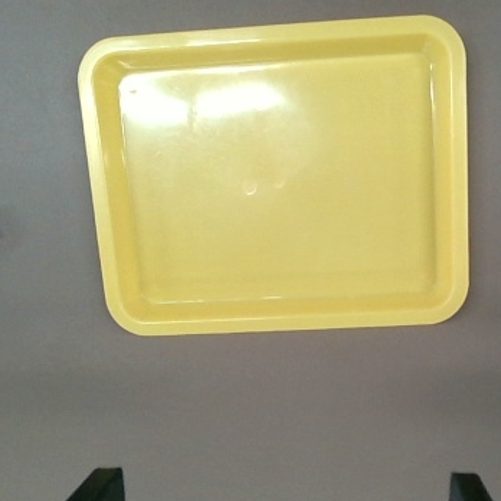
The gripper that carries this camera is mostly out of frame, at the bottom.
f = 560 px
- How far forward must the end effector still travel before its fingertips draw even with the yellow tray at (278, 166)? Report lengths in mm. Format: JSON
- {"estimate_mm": 370}
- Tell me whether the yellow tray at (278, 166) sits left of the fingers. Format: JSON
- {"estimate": true}
